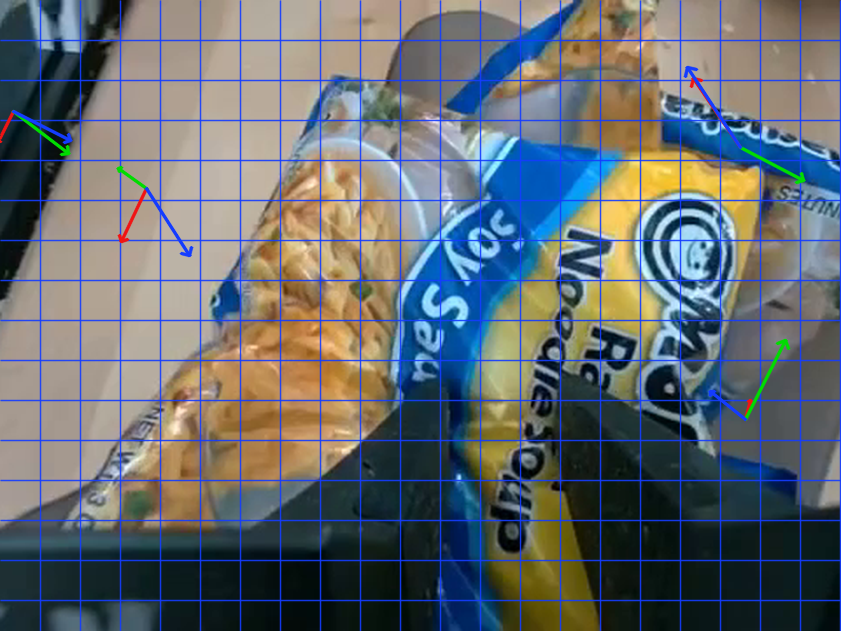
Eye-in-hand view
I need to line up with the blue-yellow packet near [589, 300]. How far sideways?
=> right: 0.6 inches
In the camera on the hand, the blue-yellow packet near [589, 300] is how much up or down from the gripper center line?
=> up: 0.9 inches
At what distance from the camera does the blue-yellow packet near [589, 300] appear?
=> 4.1 inches
